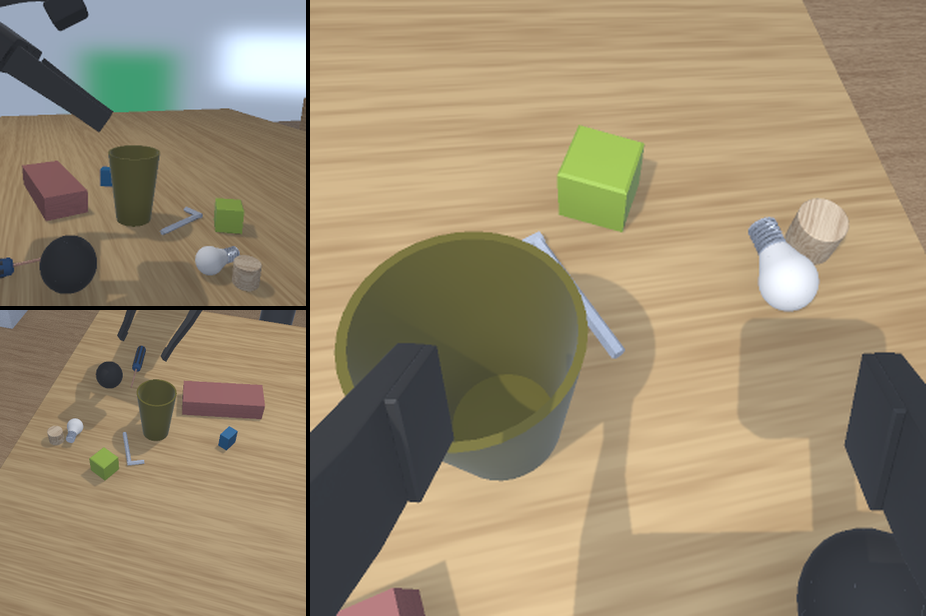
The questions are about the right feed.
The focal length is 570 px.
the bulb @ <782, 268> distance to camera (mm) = 281
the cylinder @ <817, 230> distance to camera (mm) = 298
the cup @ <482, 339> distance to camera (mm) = 245
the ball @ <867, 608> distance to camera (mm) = 191
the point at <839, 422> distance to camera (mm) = 276
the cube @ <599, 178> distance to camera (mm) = 290
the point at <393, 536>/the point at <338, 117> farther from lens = point at <338, 117>
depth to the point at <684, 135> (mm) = 355
